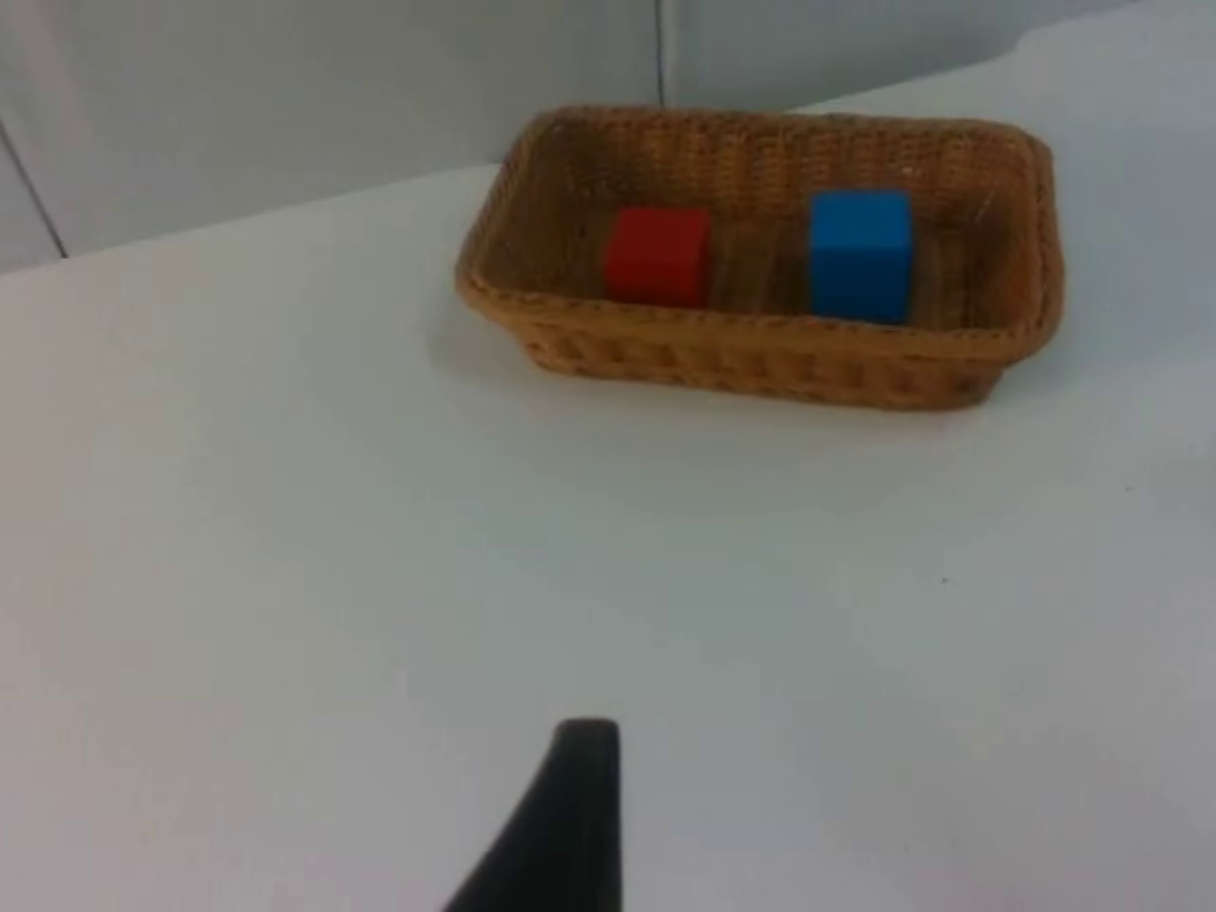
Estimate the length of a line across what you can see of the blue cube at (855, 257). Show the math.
Real size ≈ 4.9 cm
Opposite edges: (810, 257), (911, 257)
Size in the image = 911 - 810 = 101 px
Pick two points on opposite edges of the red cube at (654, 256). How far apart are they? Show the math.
Real size ≈ 5.2 cm
Opposite edges: (605, 255), (708, 258)
Size in the image = √((708 - 605)² + (258 - 255)²) = 103 px
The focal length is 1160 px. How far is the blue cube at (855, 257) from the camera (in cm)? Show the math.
Depth = focal length · real size / size in the image = 1160 · 4.9 / 101 = 56.3 cm
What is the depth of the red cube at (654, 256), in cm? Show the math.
Depth = focal length · real size / size in the image = 1160 · 5.2 / 103 = 58.6 cm
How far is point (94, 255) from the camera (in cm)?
72.6
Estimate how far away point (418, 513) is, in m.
0.560
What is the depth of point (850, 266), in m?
0.591
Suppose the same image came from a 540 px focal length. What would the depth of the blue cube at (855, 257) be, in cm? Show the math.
Depth = focal length · real size / size in the image = 540 · 4.9 / 101 = 26.2 cm
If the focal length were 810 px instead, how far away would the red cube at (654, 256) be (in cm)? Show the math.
Depth = focal length · real size / size in the image = 810 · 5.2 / 103 = 40.9 cm
